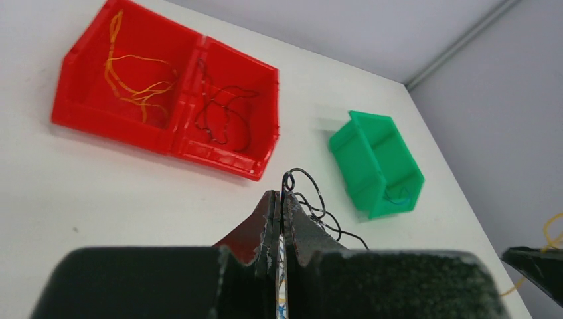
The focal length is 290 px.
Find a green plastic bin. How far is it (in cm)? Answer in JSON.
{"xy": [376, 189], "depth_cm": 45.4}
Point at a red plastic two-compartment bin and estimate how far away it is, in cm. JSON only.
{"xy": [162, 91], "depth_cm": 39.2}
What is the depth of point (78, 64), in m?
0.291
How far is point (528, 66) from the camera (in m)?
0.676
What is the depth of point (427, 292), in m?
0.030
